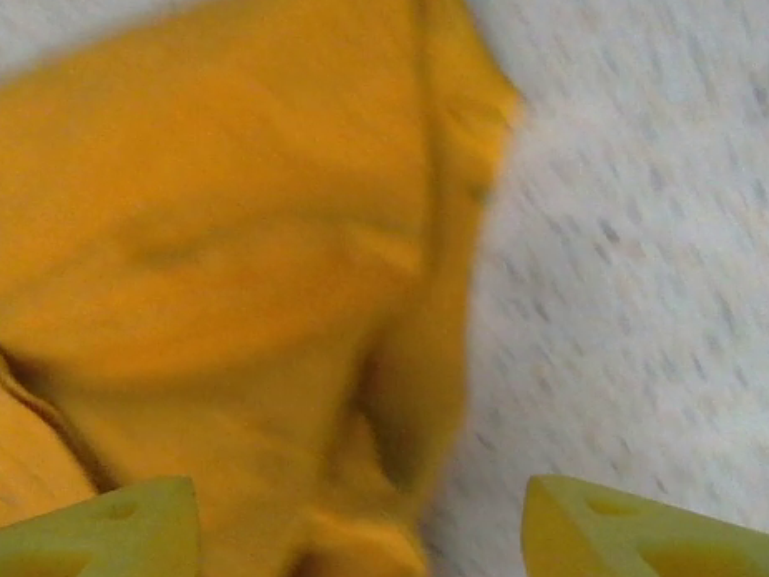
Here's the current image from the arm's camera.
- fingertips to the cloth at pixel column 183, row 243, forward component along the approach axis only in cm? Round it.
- 9 centimetres
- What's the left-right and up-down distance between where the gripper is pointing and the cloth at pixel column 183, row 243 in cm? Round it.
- 4 centimetres left, 0 centimetres up
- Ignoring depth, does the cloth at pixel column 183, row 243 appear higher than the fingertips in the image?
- yes
